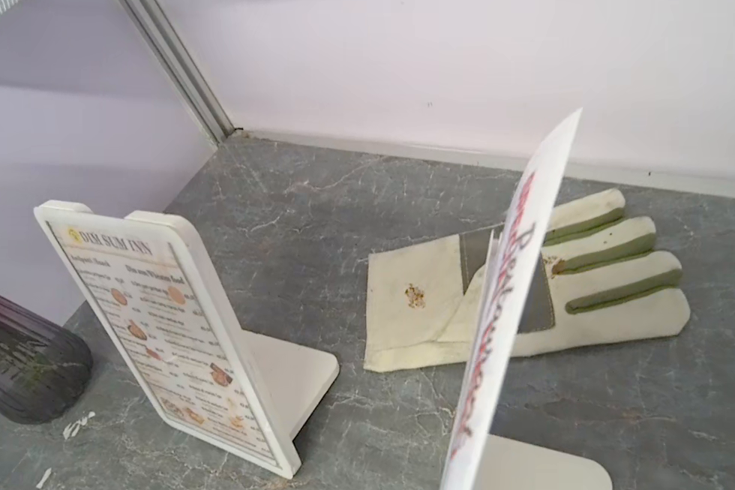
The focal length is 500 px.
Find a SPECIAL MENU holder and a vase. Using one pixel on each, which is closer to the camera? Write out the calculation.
SPECIAL MENU holder: at (234, 386), depth ≈ 35.8 cm
Vase: at (9, 354), depth ≈ 49.9 cm
Comparison: 35.8 < 49.9
Closer to the camera: SPECIAL MENU holder
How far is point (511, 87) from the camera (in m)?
0.475
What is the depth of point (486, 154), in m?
0.540
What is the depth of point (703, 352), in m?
0.352
